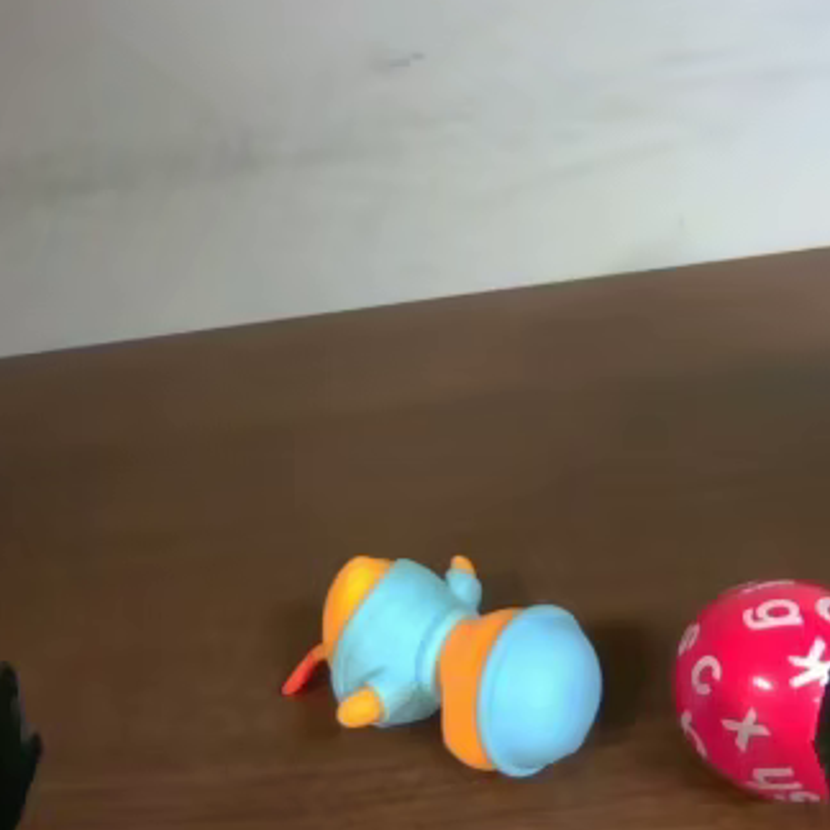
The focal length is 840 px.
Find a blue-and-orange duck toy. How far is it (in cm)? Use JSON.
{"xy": [457, 675], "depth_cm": 26.5}
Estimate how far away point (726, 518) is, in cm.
36.4
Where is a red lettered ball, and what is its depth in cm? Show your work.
Location: (782, 687)
Edge pixels: (725, 775), (821, 585)
Apparent size = sqrt((821 - 725)^2 + (775 - 585)^2) = 213 px
Real size: about 6.3 cm
Depth = focal length * real size / apparent size = 840 * 6.3 / 213 = 24.8 cm
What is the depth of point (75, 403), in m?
0.56
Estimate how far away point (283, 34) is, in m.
0.54
